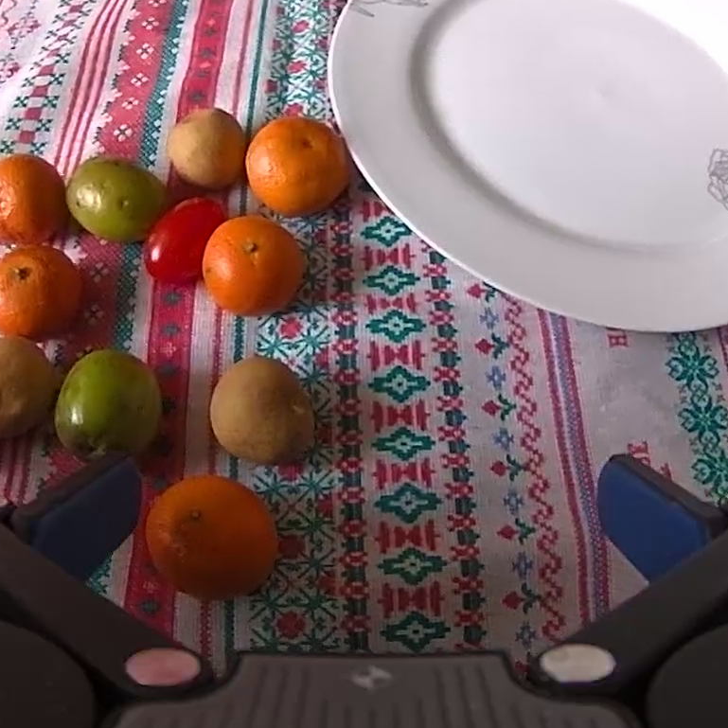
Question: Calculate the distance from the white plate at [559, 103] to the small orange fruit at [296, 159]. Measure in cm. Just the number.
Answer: 10.5

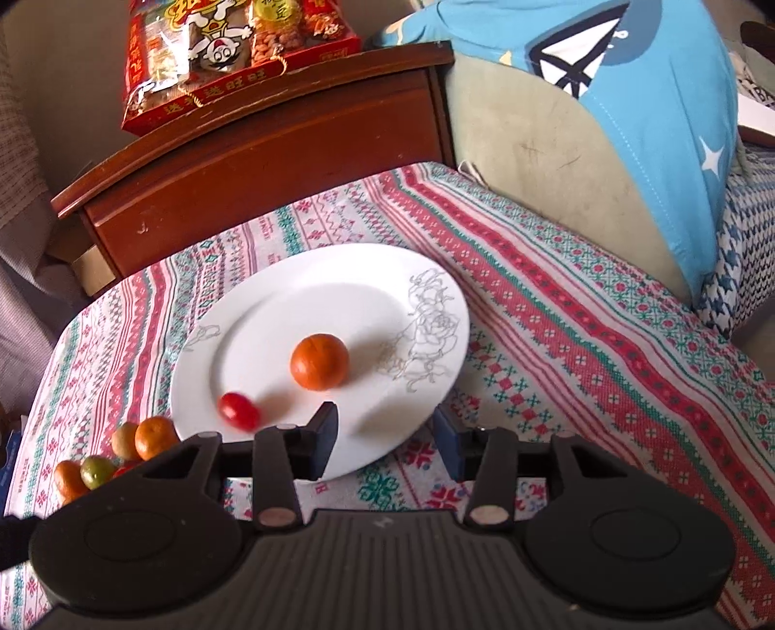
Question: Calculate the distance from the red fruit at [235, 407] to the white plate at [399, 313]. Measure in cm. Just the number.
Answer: 11.9

